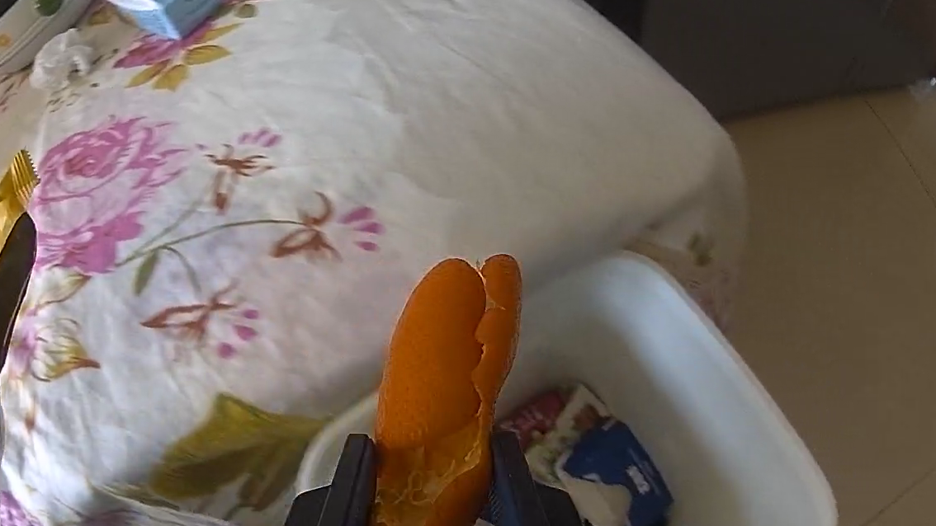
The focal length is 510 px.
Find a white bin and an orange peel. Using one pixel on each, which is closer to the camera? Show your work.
White bin: at (616, 325), depth ≈ 30.1 cm
Orange peel: at (455, 336), depth ≈ 12.4 cm
Compare the depths: 12.4 < 30.1
Closer: orange peel
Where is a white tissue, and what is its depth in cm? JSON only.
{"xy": [65, 57], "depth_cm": 29.1}
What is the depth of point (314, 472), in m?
0.232
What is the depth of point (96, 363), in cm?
21.3
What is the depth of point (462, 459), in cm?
11.0
